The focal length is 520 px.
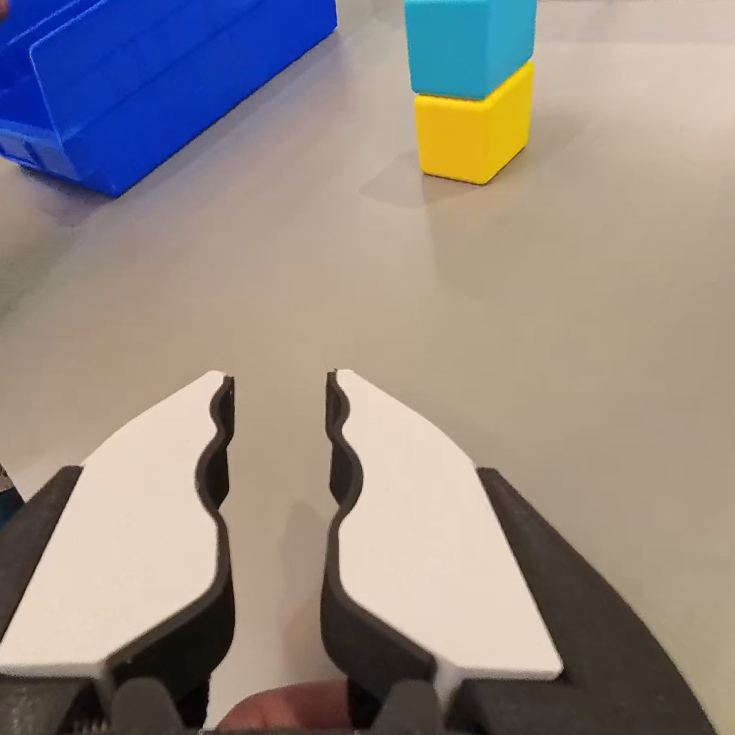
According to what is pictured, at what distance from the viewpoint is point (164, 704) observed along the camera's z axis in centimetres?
5.1

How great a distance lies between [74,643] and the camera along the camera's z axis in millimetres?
56

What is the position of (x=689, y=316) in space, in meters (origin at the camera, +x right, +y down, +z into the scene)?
(0.113, -0.016, 0.214)

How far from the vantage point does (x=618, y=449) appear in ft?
0.597

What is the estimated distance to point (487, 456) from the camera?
187 millimetres

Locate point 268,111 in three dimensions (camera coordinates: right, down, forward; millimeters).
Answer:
(-83, -196, 415)

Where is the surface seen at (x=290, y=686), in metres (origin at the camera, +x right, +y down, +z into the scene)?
(-0.024, 0.095, 0.143)

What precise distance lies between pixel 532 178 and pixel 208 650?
10.91 inches

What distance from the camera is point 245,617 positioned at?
158mm

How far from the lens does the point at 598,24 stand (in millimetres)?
385

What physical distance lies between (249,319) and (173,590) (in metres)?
0.203

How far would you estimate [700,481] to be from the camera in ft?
0.562

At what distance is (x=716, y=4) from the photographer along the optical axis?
36.8 cm

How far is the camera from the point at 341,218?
0.300 m

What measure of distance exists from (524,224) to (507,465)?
0.132m
